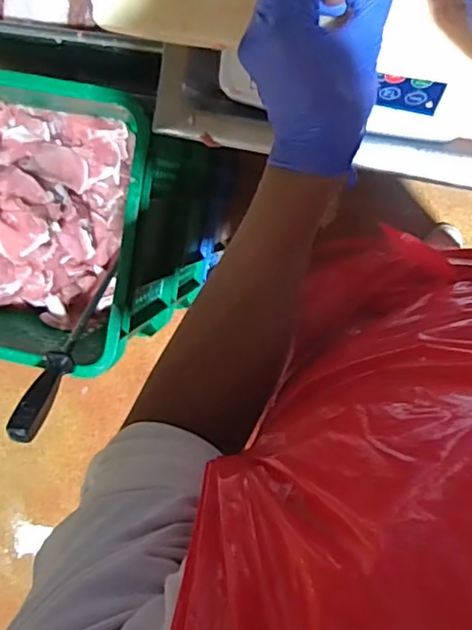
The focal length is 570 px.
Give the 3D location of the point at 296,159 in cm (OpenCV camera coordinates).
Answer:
(3.9, -10.0, 36.4)

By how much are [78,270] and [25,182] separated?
0.576 feet

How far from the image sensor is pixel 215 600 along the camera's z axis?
186 millimetres

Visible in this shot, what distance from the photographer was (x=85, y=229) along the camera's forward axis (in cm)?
86.6

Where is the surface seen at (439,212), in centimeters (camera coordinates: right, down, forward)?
(49.9, -25.1, 137.7)

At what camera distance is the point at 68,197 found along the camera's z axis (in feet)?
2.755

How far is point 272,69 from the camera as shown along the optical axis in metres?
0.328

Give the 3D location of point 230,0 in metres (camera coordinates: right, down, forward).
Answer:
(-0.004, -0.220, 0.393)

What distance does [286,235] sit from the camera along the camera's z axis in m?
0.393

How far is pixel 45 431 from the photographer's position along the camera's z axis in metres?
1.671

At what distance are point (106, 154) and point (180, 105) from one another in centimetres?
35.1

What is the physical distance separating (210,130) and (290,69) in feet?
0.814

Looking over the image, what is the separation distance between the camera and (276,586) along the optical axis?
0.597 feet

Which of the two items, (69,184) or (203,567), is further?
(69,184)

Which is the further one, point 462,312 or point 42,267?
point 42,267

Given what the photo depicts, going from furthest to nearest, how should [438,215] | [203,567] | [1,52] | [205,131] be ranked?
[438,215], [1,52], [205,131], [203,567]

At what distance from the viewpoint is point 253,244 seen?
1.290ft

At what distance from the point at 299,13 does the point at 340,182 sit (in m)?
0.107

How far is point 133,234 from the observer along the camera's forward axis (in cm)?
70.5

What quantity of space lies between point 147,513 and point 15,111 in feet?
2.485

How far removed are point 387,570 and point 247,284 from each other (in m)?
0.247

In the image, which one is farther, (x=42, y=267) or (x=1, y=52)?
(x=1, y=52)

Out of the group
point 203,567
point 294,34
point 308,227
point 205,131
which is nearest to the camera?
point 203,567
